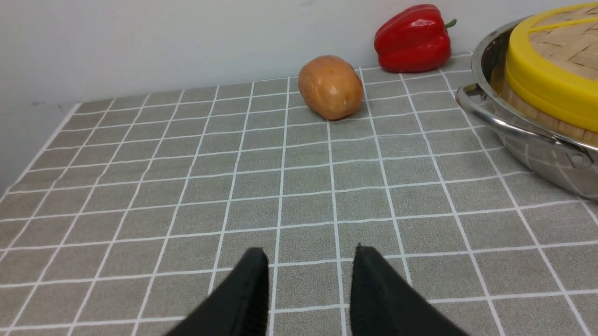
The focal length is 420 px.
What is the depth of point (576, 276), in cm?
27.4
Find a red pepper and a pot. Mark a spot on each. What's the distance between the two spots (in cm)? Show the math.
Red pepper: pixel (412, 40), depth ≈ 48.6 cm
Pot: pixel (557, 155), depth ≈ 29.2 cm
Offset across the image ≈ 14.9 cm
Depth offset = 48.6 − 29.2 = 19.4 cm
Distance = √(offset across the image² + depth offset²) = √(14.9² + 19.4²) = 24.5 cm
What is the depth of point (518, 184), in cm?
34.5
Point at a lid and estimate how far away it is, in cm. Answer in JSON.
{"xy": [551, 68], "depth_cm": 30.1}
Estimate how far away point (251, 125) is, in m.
0.468
